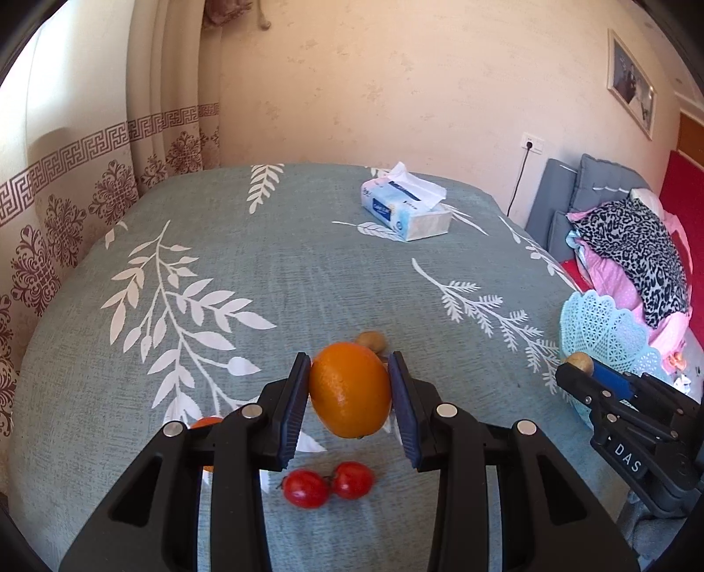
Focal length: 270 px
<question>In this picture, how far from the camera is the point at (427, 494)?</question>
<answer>0.143 metres</answer>
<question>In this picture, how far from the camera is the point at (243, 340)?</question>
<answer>0.225 metres</answer>
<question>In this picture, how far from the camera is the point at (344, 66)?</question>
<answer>0.787 metres</answer>
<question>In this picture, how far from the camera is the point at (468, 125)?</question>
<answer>0.996 metres</answer>
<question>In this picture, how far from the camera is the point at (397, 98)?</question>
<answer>0.900 metres</answer>
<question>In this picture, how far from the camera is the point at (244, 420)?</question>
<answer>0.071 metres</answer>
